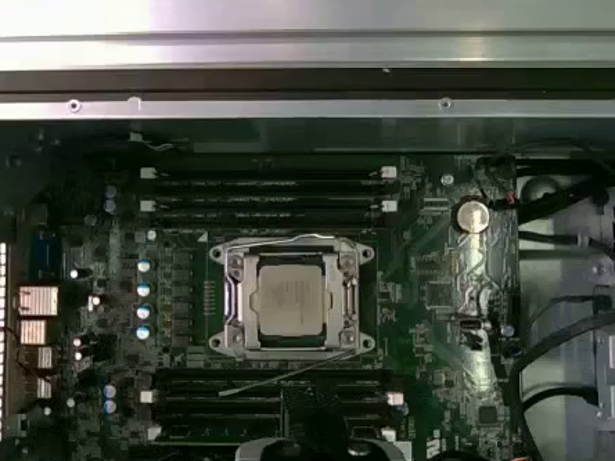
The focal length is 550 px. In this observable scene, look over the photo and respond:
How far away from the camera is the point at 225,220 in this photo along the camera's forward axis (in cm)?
34.2

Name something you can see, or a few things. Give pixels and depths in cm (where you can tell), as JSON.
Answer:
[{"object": "cpu cover", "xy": [291, 254], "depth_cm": 34.1}, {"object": "thin wire lever", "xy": [279, 378]}]

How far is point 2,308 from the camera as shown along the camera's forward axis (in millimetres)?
291

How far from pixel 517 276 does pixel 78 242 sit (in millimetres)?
278

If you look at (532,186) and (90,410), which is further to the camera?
(532,186)

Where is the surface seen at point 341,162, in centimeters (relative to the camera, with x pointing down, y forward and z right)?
(-4.2, 33.8, 2.1)

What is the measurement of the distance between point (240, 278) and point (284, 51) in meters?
0.140

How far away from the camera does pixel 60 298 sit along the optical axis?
32.5 centimetres

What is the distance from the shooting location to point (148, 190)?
1.107 feet

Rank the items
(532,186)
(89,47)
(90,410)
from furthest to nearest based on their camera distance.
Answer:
(532,186)
(90,410)
(89,47)

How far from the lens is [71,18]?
0.895 feet

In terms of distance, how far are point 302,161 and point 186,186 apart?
0.074 meters

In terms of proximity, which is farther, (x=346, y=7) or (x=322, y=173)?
(x=322, y=173)

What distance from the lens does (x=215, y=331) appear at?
13.48 inches

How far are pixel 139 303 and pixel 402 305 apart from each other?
164 mm

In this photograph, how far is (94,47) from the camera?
272mm

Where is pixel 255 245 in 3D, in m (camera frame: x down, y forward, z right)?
(0.009, 0.342, -0.032)

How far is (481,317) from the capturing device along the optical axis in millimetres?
349
